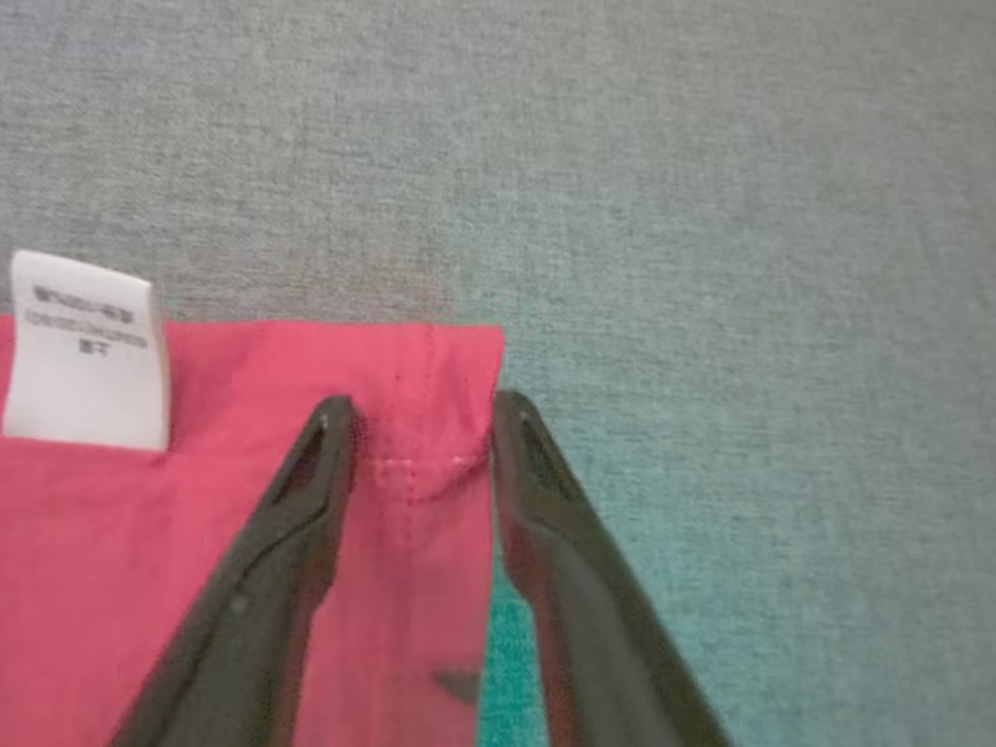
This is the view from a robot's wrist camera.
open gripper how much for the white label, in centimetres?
Something like 2.6 cm.
